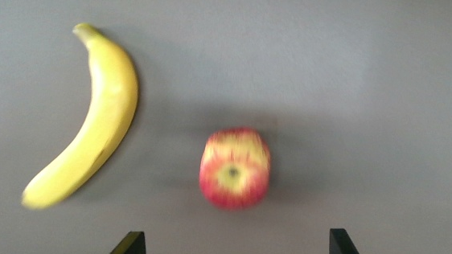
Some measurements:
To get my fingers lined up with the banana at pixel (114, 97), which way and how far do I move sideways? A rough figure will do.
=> 128mm to the left.
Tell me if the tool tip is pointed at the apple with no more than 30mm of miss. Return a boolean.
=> True
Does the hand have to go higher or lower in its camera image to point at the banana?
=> Up.
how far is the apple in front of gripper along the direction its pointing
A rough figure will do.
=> 124mm.
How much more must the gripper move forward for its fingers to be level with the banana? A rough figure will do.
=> 139mm.
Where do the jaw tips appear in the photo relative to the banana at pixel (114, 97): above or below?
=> Below.
